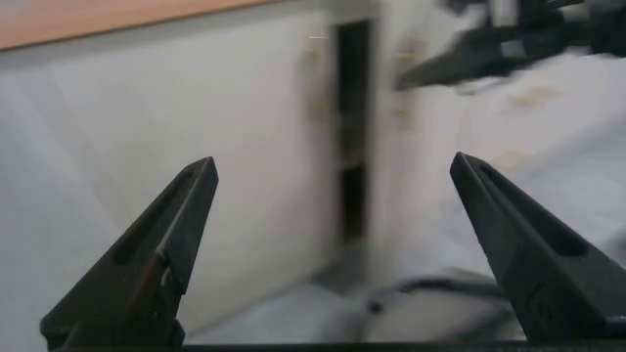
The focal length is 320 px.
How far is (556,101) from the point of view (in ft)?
3.047

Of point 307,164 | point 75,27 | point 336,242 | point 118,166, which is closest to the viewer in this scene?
point 75,27

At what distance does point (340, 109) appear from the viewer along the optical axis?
546 millimetres

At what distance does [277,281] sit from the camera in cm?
76.9

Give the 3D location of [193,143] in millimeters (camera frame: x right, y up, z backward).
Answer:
(-166, 51, -448)

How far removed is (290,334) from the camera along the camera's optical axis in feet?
2.688

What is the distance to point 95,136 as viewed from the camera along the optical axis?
0.380 metres

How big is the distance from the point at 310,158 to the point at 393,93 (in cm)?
19.4

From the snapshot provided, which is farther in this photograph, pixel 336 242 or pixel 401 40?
pixel 336 242

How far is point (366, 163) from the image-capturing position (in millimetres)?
669

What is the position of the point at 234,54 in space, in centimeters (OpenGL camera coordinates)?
(-9.7, 15.9, -40.4)

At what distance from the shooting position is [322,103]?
51.9 cm

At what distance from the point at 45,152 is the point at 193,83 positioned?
7.32 inches

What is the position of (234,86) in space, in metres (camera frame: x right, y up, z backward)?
(-0.103, 0.126, -0.429)

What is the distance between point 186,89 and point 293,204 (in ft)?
1.019

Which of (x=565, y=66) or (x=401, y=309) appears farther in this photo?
(x=565, y=66)

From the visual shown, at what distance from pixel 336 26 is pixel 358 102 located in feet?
0.468

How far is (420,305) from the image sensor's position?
61.1cm

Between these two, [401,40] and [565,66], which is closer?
[401,40]

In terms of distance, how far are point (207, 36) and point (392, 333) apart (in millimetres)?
561

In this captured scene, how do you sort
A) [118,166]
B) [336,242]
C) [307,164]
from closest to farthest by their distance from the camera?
[118,166] → [307,164] → [336,242]

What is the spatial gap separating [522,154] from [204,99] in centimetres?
103.2

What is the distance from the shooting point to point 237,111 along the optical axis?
1.487 ft
